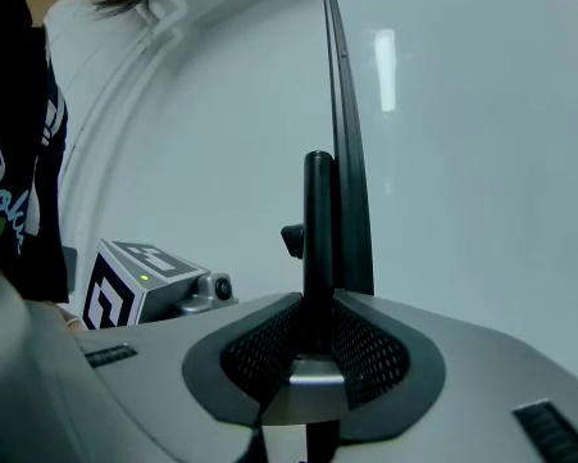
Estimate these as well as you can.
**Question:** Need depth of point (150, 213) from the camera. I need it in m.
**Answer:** Point (150, 213) sits about 0.960 meters away.

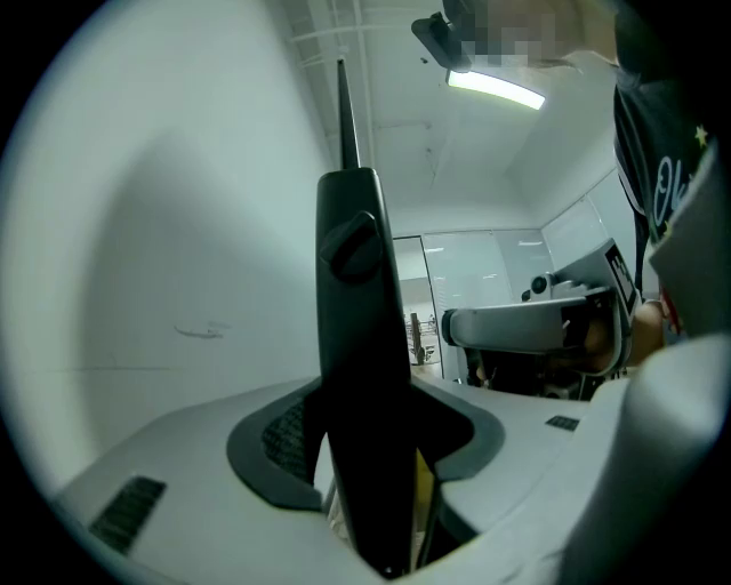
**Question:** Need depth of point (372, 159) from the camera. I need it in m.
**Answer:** Point (372, 159) sits about 2.052 meters away.

